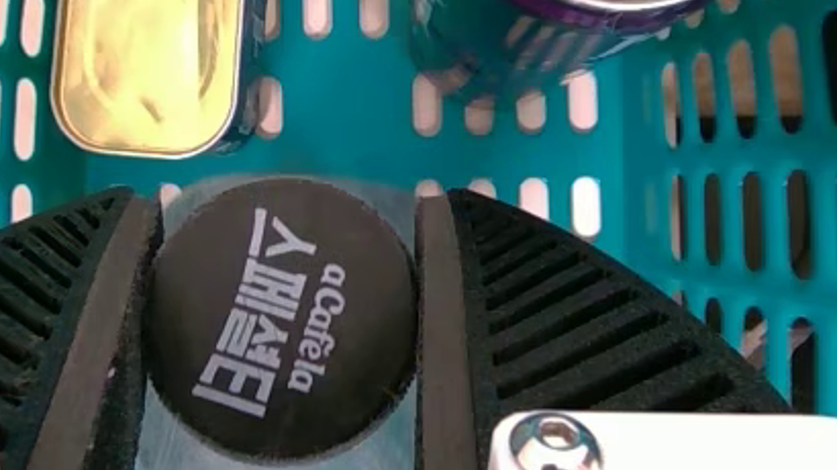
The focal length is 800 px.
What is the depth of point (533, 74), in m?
0.191
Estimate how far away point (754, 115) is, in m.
0.204
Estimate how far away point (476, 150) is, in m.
0.279
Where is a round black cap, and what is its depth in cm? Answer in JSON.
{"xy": [284, 299], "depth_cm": 10.7}
